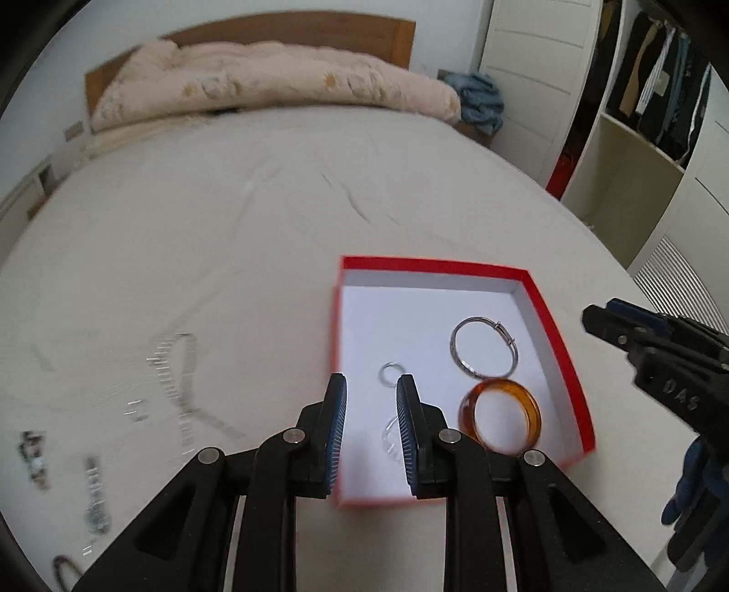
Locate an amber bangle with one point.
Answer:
(500, 417)

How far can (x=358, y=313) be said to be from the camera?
26.1 cm

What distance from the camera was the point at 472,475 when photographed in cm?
6.0

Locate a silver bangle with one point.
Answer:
(485, 347)

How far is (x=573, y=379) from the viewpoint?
19.2cm

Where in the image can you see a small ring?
(390, 373)

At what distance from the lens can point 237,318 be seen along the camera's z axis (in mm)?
243

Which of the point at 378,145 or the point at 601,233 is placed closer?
the point at 378,145

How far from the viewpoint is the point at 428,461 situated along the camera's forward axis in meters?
0.071

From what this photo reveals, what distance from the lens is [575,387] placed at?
0.619 feet

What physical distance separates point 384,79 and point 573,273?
100.0 centimetres

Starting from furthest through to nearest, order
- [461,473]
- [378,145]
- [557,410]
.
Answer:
[378,145], [557,410], [461,473]

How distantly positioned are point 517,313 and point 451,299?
79 mm

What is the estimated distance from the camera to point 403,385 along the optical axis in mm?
109

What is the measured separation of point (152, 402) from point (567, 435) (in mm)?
358

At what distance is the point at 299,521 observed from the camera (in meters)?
0.145

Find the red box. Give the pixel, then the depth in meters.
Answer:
(557,348), 0.219 meters

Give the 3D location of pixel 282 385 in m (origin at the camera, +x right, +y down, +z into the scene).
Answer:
(-0.070, 0.060, 0.209)

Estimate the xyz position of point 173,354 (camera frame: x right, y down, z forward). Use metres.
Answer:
(-0.180, 0.040, 0.208)

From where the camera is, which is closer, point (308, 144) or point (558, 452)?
point (558, 452)

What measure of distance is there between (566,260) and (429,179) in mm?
294

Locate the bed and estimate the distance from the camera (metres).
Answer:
[227, 218], 0.341 metres
